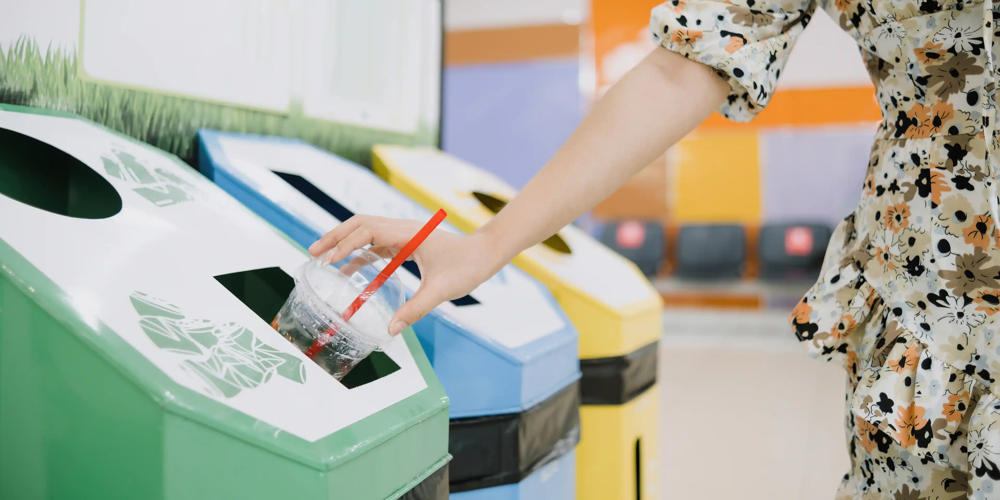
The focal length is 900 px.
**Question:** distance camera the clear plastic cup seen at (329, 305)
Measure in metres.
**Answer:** 0.785

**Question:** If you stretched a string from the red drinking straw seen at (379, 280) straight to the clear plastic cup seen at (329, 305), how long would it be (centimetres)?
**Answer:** 4.8

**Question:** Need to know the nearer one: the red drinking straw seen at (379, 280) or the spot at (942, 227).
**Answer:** spot at (942, 227)

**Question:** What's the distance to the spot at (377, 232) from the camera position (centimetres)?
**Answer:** 77.4

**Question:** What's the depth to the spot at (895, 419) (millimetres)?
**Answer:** 668

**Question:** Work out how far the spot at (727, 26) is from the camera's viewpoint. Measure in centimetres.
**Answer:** 73.1

